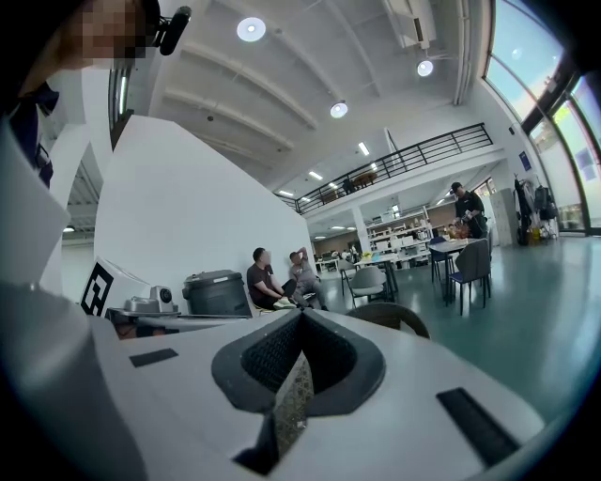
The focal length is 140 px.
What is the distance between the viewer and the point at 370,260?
225.6 centimetres

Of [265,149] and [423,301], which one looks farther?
[265,149]

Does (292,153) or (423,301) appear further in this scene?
(292,153)

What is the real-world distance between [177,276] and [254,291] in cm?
93.9

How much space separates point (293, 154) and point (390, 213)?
486.8 centimetres

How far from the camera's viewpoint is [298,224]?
11.369 ft

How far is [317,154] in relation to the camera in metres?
5.62

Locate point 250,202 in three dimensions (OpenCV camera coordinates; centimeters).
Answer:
(-95.3, -67.5, 247.0)

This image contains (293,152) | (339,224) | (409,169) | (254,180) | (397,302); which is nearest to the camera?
(397,302)

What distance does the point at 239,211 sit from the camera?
7.300 ft

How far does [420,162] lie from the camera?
3.36 meters

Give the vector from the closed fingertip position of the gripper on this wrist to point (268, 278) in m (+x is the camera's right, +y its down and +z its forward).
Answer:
(-0.468, 0.493, 1.798)

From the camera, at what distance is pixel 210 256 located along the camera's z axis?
1646 millimetres

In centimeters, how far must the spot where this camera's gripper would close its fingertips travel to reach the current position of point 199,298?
130.3

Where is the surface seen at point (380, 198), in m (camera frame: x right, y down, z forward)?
(2.483, -1.287, 4.079)

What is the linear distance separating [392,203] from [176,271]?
6826 millimetres

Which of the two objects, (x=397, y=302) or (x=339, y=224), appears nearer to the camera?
(x=397, y=302)

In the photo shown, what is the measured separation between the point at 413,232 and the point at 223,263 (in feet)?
16.78

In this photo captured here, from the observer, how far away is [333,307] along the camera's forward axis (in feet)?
8.12

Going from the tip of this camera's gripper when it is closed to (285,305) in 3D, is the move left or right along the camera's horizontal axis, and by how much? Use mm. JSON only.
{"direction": "left", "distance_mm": 174}

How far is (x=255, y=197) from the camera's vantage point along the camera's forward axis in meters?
2.62

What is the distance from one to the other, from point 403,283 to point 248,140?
715.2cm

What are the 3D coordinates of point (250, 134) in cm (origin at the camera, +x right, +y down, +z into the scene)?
(-208.6, -418.9, 475.3)

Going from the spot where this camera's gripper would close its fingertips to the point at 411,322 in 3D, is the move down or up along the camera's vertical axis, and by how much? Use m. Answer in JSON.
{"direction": "down", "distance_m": 0.395}

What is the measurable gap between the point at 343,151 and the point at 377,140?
5.406ft

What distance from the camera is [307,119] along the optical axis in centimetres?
453.0

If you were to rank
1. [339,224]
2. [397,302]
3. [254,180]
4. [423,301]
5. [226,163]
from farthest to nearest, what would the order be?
[339,224] → [254,180] → [226,163] → [397,302] → [423,301]
